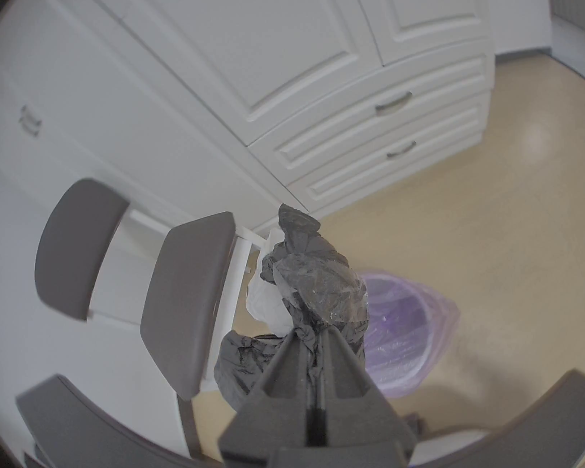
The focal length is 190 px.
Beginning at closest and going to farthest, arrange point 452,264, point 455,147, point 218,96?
point 218,96 < point 452,264 < point 455,147

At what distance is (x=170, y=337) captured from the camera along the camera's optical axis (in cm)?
33.4

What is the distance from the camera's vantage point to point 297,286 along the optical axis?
3.71 inches

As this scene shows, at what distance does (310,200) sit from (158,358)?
66.4cm

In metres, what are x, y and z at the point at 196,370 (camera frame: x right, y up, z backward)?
(-0.175, -0.241, -0.271)

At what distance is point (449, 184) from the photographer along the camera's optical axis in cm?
52.5

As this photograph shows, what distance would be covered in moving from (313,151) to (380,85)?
0.25m

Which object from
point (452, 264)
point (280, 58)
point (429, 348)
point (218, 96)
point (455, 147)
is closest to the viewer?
point (429, 348)

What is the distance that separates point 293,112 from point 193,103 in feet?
0.78

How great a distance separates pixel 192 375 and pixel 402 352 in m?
0.38

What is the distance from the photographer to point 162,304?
40.5 centimetres

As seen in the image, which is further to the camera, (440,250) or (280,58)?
(440,250)

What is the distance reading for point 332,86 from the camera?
354 millimetres

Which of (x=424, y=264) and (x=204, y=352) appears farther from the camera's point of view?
(x=424, y=264)

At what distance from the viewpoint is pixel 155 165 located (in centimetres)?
45.3

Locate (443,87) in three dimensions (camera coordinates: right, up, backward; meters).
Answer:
(0.410, 0.410, -0.327)

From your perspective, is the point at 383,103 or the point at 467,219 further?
the point at 467,219

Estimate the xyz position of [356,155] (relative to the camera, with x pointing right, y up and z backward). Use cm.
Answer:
(20.0, 24.6, -53.5)

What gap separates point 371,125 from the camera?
0.45m

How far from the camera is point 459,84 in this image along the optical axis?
12.20 inches

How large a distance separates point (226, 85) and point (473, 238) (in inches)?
31.35

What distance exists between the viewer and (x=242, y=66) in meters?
0.30

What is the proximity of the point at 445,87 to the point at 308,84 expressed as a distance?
1.298 feet
